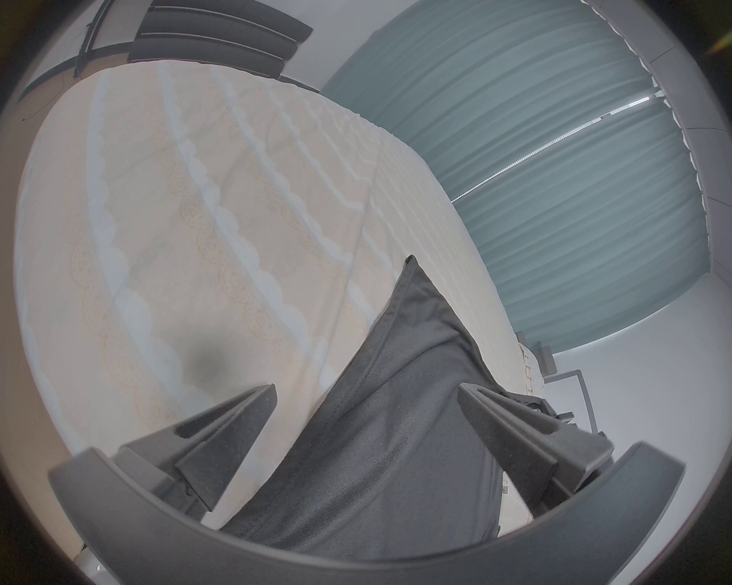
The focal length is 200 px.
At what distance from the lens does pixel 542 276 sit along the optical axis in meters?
1.239

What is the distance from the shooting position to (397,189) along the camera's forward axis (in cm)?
39.5

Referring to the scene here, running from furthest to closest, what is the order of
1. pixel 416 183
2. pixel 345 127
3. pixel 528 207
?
pixel 528 207 → pixel 416 183 → pixel 345 127

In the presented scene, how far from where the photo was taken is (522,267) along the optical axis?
1.297m

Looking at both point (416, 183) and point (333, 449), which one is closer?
point (333, 449)

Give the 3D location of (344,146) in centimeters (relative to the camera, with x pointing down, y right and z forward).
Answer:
(-24.7, -3.6, 28.8)

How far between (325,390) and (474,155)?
1.669 m

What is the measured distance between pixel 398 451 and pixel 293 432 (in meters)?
0.098

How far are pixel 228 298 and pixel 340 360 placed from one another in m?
0.088

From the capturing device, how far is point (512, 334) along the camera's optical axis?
107.7cm

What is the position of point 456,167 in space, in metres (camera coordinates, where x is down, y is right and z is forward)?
(-0.929, 0.671, 1.236)

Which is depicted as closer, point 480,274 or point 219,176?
point 219,176

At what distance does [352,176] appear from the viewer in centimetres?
26.2

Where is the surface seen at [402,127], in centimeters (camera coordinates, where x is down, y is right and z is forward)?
(-131.0, 29.1, 127.0)

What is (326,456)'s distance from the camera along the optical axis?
0.340ft

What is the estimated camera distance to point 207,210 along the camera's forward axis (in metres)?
0.108

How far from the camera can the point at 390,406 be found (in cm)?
15.8

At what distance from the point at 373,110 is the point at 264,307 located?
1935mm

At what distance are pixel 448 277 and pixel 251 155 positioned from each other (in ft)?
1.324

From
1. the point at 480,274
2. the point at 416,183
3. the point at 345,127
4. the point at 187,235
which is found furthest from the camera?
the point at 480,274

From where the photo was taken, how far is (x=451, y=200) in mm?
1363

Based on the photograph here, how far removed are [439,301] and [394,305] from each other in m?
0.114

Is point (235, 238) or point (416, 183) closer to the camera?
point (235, 238)
